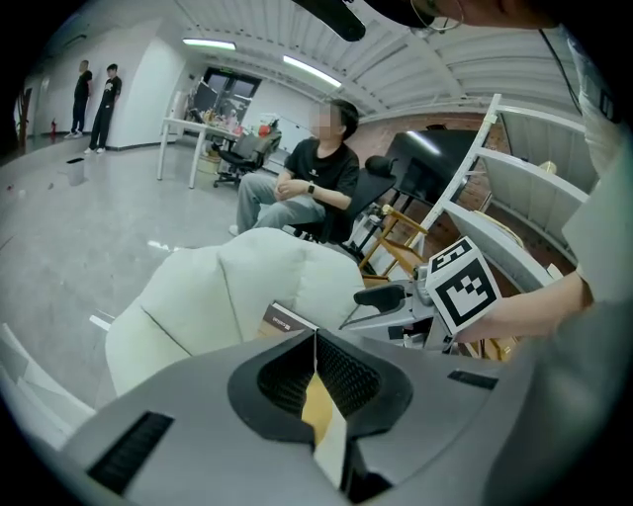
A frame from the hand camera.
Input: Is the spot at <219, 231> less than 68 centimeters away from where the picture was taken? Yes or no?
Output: No
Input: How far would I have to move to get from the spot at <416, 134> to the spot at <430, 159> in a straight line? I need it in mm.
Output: A straight line from the spot at <416, 134> to the spot at <430, 159> would be 455 millimeters long.
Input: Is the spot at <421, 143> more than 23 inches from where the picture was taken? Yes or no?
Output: Yes
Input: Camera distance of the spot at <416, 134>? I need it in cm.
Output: The spot at <416, 134> appears at a camera distance of 119 centimeters.
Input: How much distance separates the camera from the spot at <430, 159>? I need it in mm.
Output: In camera coordinates, the spot at <430, 159> has a depth of 1035 millimeters.
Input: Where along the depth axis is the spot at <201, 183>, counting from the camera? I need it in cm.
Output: Looking through the camera, the spot at <201, 183> is about 172 centimeters away.
